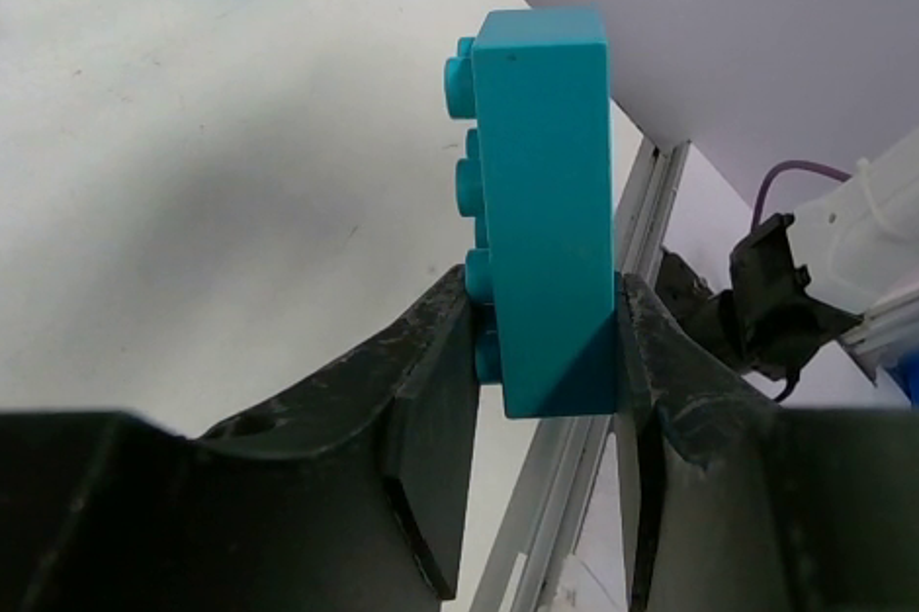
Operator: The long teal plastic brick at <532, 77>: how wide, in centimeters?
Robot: Something like 2.3 cm.
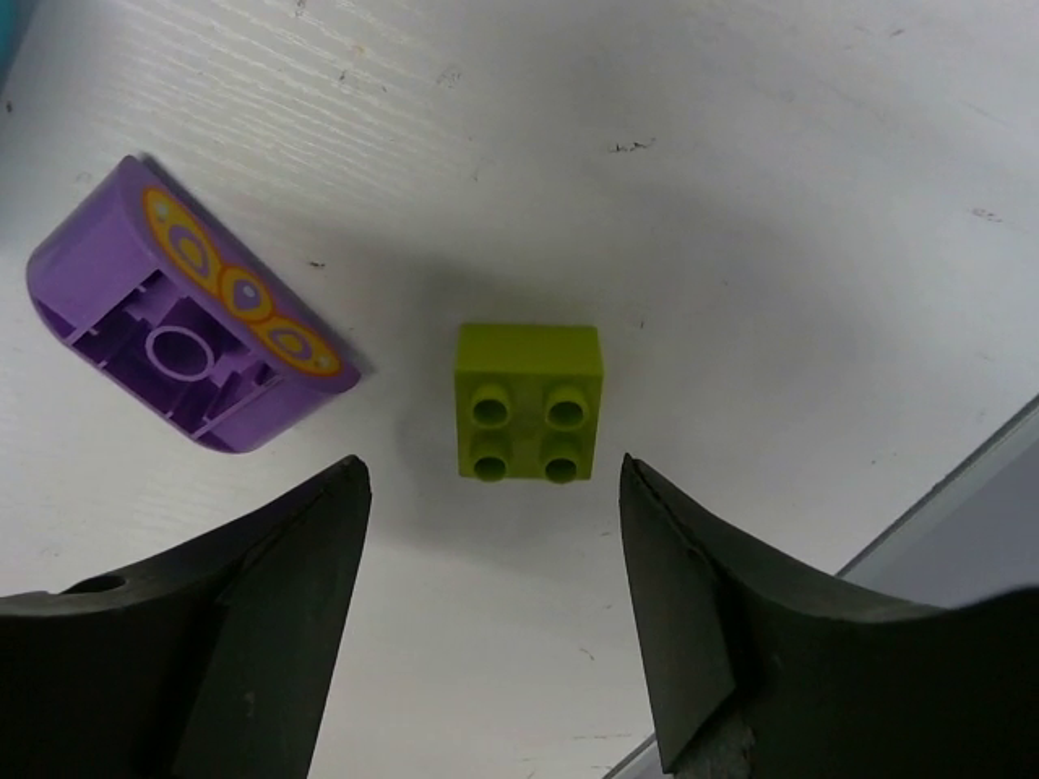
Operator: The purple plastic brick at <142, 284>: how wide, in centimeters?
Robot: Something like 3.8 cm.
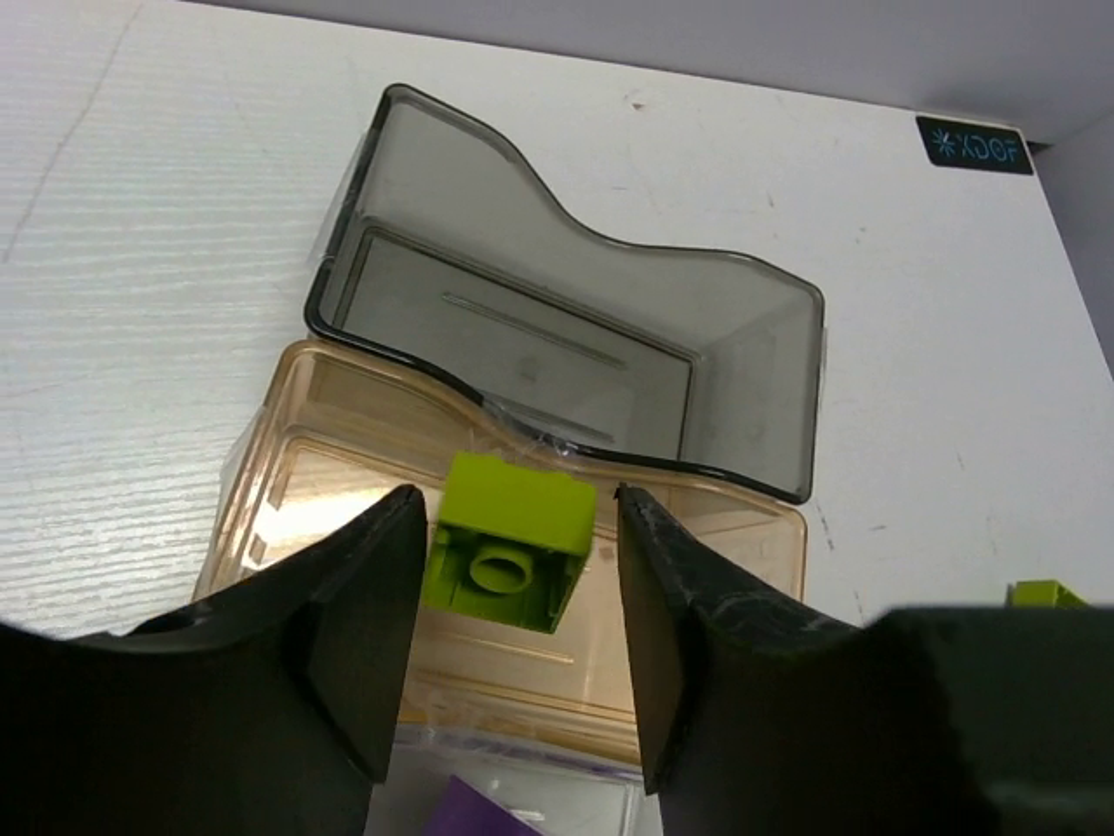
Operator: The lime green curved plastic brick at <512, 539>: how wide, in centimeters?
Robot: Something like 3.1 cm.
